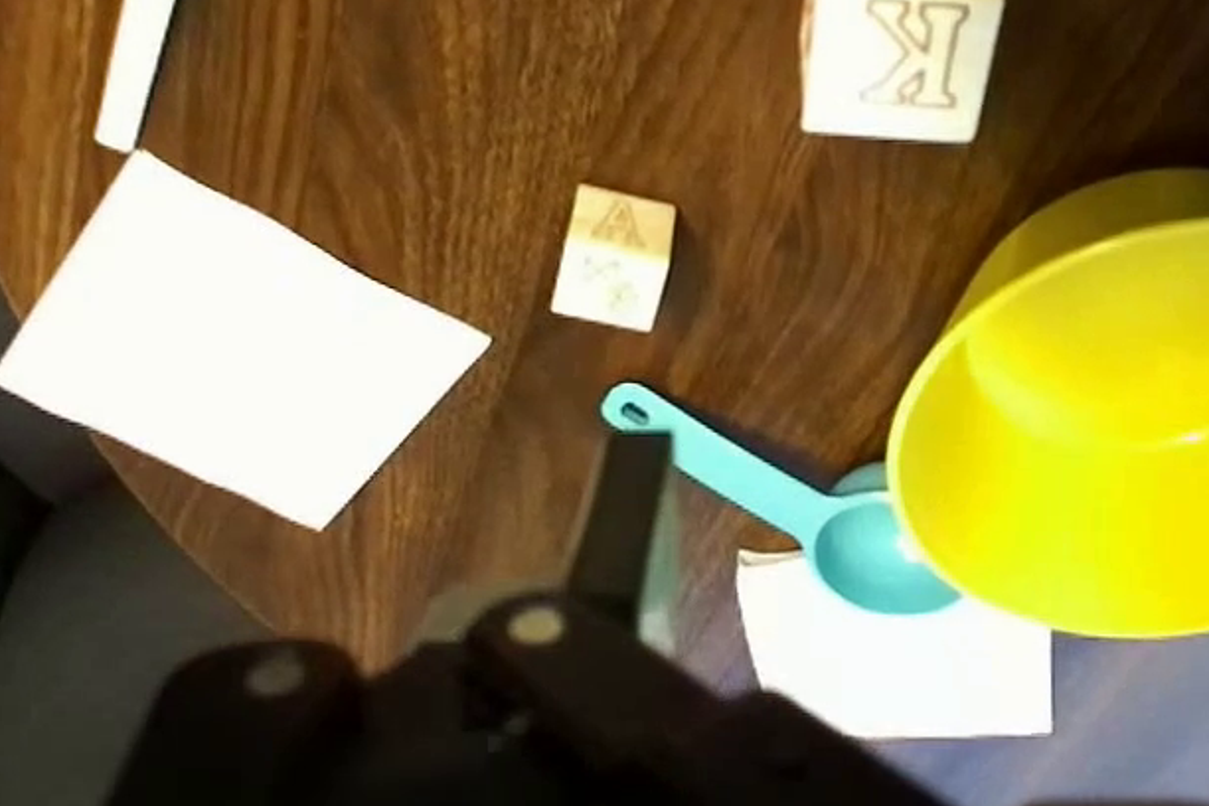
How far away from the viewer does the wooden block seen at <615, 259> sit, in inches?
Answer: 17.3 in
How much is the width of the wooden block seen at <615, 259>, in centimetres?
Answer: 3.3 cm
